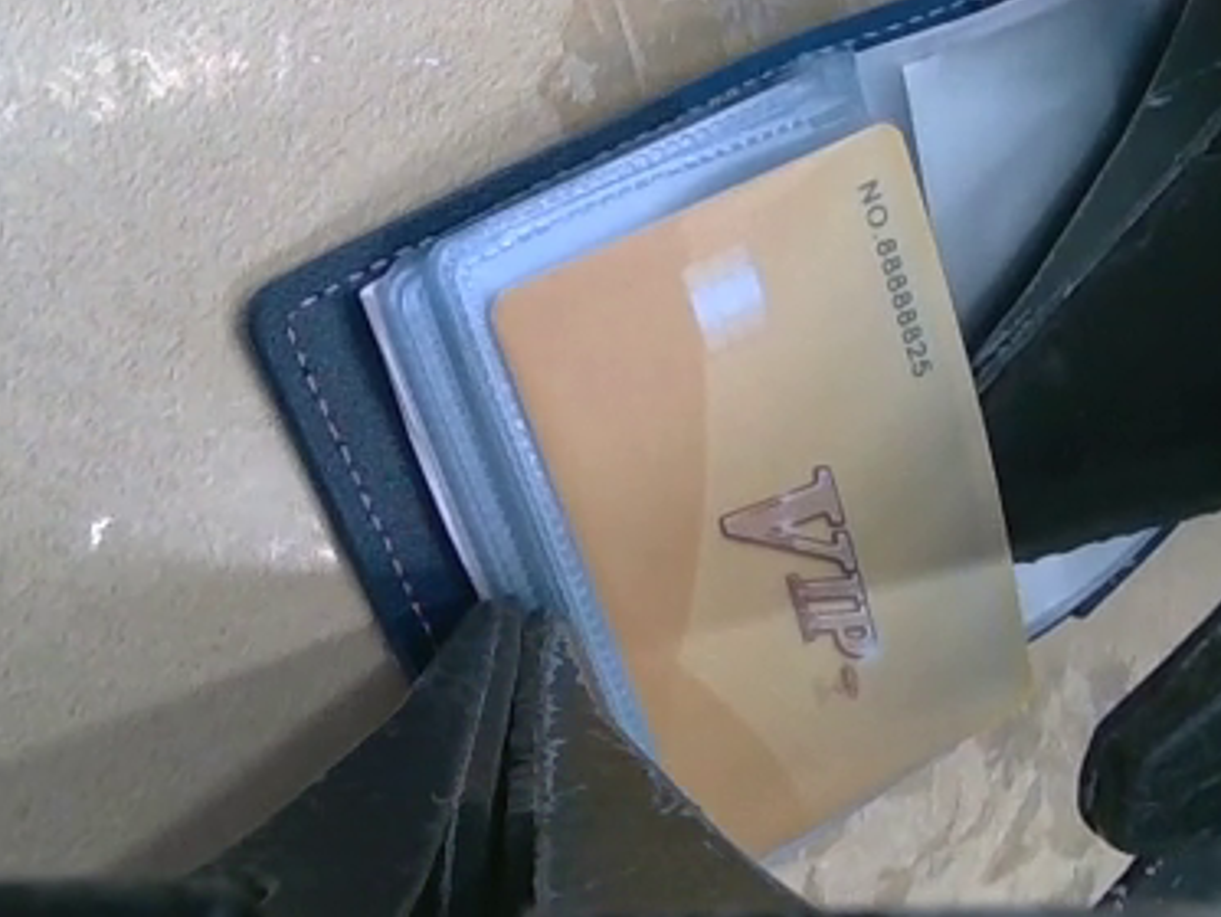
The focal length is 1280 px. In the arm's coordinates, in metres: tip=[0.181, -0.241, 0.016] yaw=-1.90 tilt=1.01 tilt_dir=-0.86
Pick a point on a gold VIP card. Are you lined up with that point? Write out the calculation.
Gold VIP card: pixel (751, 502)
Where the gripper would land if lowered straight down: (488, 632)
Offset right in the picture ≈ 0.022 m
Offset up in the picture ≈ 0.016 m
Picture right, in the arm's axes = (cos(yaw), sin(yaw)) = (cos(-1.90), sin(-1.90)) = (-0.323, -0.946)
Picture up, in the arm's axes = (-sin(yaw), cos(yaw)) = (0.946, -0.323)
Move = offset right × picture right + offset up × picture up = 0.022 × (-0.323, -0.946) + 0.016 × (0.946, -0.323) = (0.008, -0.026) m
New position = tip + move = (0.181, -0.241) + (0.008, -0.026) = (0.189, -0.267) m
Length of the move = √(0.008² + (-0.026)²) = 0.027 m
Lined up (within 0.02 m)? 0.027 ≥ 0.02, so no
